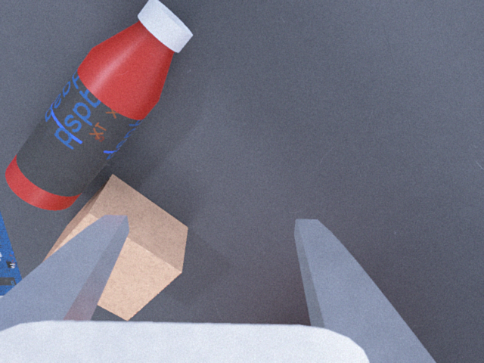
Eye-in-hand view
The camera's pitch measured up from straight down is 28 deg.
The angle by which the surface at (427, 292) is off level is 0 deg.
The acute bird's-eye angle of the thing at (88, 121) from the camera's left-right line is 47 deg.
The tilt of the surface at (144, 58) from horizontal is 23 deg.
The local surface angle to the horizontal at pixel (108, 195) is 90 deg.
